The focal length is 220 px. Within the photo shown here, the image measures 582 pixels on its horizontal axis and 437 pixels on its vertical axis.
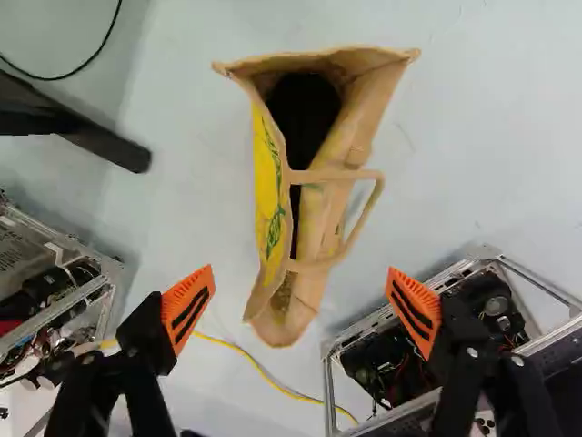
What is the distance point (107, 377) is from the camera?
0.337 feet

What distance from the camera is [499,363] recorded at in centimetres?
10.4

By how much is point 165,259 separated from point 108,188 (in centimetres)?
24.8

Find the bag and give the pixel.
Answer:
(269,195)

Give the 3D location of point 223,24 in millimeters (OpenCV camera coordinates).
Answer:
(-164, -440, 467)

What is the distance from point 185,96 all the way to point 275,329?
0.56 meters

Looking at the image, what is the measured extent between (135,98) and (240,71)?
18.46 inches

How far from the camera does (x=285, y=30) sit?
18.31 inches

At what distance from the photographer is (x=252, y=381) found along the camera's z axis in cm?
82.5

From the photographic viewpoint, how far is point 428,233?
23.58 inches

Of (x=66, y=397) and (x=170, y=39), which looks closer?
(x=66, y=397)

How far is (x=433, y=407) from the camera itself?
1.251 feet

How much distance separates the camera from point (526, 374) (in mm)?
93

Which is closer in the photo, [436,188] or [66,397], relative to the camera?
[66,397]

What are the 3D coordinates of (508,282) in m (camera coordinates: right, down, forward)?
(0.544, 0.144, 0.559)

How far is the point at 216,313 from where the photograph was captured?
725 mm

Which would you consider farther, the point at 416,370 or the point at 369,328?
the point at 369,328

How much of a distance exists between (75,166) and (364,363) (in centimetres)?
95.6
